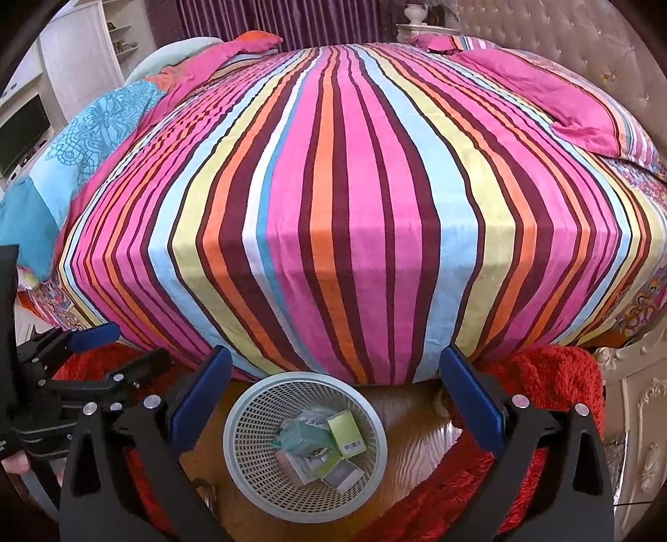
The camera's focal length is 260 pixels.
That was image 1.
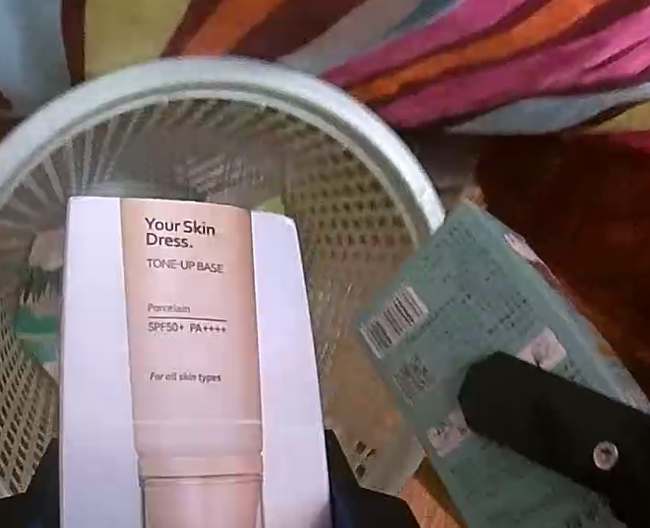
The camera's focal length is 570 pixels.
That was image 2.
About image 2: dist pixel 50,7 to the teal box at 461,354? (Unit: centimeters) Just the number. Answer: 13.8
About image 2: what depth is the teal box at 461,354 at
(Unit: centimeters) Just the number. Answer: 12.9
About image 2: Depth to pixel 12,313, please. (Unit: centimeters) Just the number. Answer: 30.6
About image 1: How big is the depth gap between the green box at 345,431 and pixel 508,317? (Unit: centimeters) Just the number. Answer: 16.9
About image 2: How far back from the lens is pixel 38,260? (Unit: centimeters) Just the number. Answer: 32.5
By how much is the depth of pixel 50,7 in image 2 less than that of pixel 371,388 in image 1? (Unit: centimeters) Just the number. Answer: 42.5
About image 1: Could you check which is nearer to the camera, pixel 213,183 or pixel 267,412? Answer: pixel 213,183
